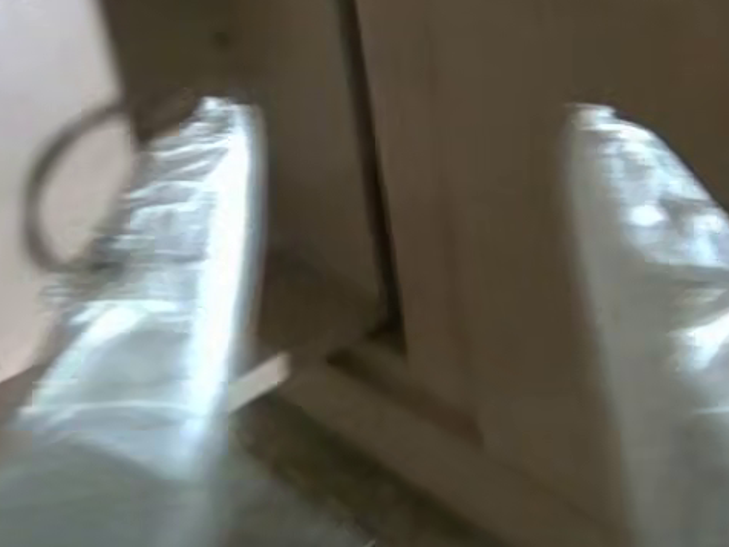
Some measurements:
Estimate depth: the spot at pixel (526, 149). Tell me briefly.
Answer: About 16.5 inches.
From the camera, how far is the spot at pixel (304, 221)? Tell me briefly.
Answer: Roughly 25.3 inches.
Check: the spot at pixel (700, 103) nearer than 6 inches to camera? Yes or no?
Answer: no
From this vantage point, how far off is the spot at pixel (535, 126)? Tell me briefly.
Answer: 16.1 inches or so.
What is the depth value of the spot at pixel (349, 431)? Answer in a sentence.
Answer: It's 26.0 inches away.
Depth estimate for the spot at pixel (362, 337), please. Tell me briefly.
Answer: 24.6 inches or so.
